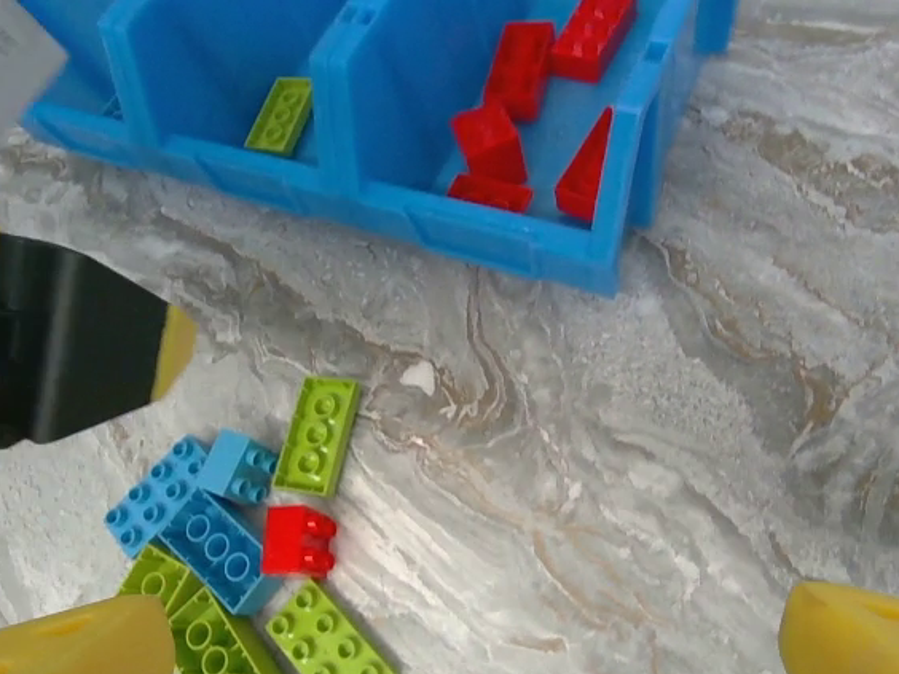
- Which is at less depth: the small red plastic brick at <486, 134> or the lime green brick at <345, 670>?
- the lime green brick
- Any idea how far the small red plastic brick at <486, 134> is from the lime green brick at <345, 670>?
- roughly 285 mm
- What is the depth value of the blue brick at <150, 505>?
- roughly 324 mm
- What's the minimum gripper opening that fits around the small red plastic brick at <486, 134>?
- roughly 31 mm
